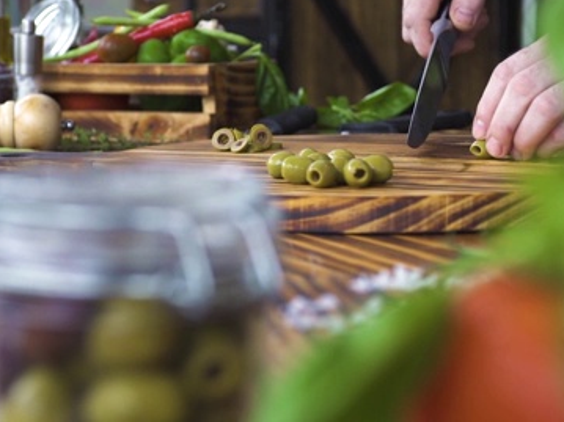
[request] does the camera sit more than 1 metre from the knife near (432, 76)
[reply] Yes.
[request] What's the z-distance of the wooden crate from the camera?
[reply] About 1.91 metres.
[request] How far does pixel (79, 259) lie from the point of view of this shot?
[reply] Approximately 0.88 metres.
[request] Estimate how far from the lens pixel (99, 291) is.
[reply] 0.88 metres.
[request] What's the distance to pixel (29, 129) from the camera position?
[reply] The camera is 1.65 metres from pixel (29, 129).
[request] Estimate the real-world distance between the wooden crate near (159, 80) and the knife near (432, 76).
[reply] About 0.41 metres apart.
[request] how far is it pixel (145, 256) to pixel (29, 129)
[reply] Close to 0.80 metres.
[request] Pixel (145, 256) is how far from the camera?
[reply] Roughly 0.88 metres.
